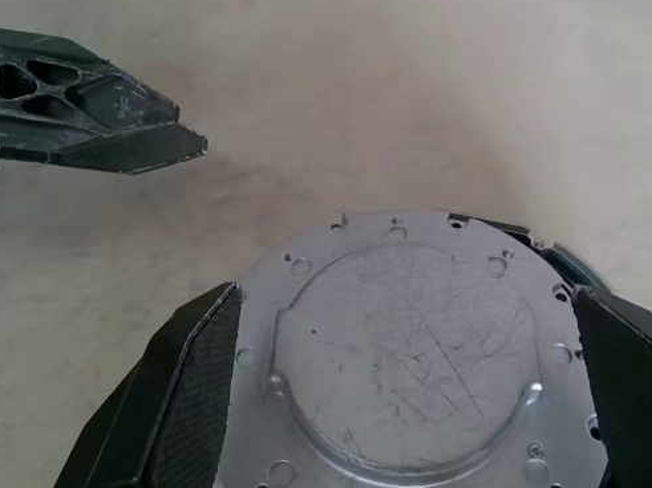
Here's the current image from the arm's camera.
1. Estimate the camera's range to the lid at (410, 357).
From the lens, the lid at (410, 357) is about 107 millimeters away.
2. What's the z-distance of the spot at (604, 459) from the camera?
The camera sees the spot at (604, 459) at a depth of 93 millimeters.
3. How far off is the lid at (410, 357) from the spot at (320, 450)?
Going straight from the spot at (320, 450) to the lid at (410, 357) covers 25 millimeters.
